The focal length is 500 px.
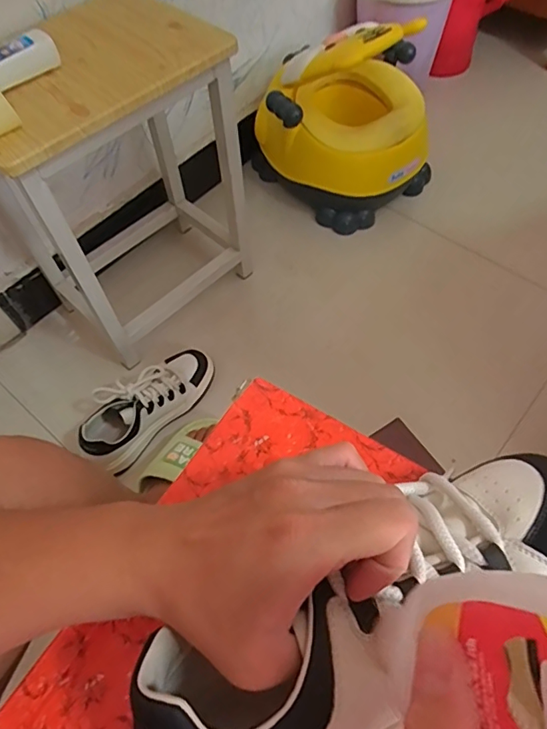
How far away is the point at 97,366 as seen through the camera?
996mm

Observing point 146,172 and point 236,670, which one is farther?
point 146,172

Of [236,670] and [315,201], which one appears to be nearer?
[236,670]

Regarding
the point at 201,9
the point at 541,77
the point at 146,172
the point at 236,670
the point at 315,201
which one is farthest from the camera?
the point at 541,77

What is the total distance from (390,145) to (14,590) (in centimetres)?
94.4

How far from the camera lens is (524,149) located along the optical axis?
1171 millimetres

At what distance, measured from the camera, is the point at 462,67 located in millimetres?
1322

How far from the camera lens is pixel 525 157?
1.16m

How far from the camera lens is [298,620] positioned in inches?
8.07

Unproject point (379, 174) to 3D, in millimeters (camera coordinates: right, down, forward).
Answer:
(206, -369, 962)

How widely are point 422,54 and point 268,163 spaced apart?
1.482ft

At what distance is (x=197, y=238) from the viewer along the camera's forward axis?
1057 millimetres

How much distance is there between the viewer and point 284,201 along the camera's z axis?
110.8cm

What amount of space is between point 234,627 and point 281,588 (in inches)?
0.99

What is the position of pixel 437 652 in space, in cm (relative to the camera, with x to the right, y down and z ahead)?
(4.3, 7.6, 13.1)

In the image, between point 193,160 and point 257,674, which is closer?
point 257,674

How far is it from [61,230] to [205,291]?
0.34 m

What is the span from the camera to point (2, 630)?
0.703 feet

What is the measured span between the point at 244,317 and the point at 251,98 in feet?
1.56

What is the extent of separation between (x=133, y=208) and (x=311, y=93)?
427 mm

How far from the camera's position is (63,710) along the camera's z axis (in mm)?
274

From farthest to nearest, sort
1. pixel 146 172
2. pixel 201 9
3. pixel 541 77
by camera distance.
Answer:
pixel 541 77 → pixel 146 172 → pixel 201 9

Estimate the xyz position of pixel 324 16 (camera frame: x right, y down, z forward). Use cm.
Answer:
(11.2, -76.7, 109.2)
